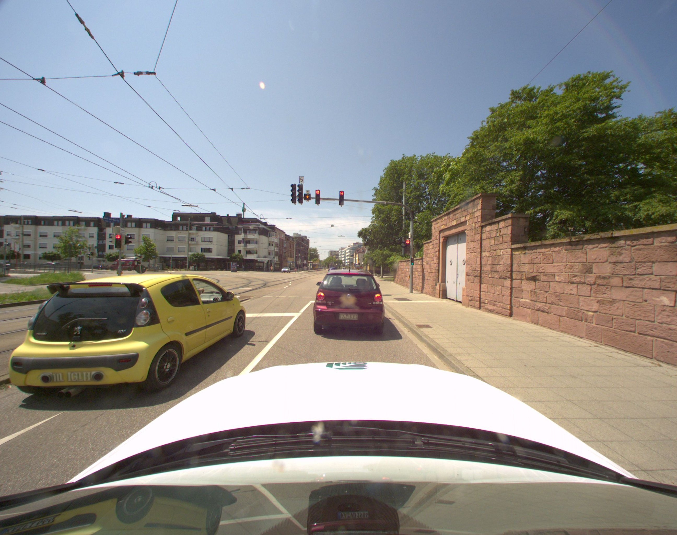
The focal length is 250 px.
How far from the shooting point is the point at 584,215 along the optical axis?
11.1 m

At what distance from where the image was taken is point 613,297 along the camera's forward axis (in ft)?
14.2

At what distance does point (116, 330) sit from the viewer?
306 centimetres

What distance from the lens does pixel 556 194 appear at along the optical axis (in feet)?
40.3

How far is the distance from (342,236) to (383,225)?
35.1 meters

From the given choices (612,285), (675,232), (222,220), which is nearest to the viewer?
(675,232)

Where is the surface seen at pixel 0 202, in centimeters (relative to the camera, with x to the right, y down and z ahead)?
(-3724, -685, 2750)

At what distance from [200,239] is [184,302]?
232 ft

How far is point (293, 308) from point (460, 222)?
7.22 m

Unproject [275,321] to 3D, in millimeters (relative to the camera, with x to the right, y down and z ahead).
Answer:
(-1859, 1507, 6944)

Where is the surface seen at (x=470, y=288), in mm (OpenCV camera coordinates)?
(4538, 775, 9034)

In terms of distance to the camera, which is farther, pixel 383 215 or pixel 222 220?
pixel 222 220

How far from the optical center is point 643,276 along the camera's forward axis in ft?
12.8

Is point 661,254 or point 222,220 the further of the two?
point 222,220

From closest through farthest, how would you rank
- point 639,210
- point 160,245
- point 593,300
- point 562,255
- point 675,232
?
point 675,232 → point 593,300 → point 562,255 → point 639,210 → point 160,245

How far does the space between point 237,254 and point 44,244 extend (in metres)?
45.9

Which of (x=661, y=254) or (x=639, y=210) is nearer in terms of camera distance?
(x=661, y=254)

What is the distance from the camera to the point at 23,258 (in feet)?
183

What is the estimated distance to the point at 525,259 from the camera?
6450 mm

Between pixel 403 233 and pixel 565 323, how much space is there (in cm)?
1892

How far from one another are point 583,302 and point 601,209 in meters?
9.93

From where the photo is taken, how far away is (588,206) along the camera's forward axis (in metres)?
12.0

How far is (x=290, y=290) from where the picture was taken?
16148 millimetres
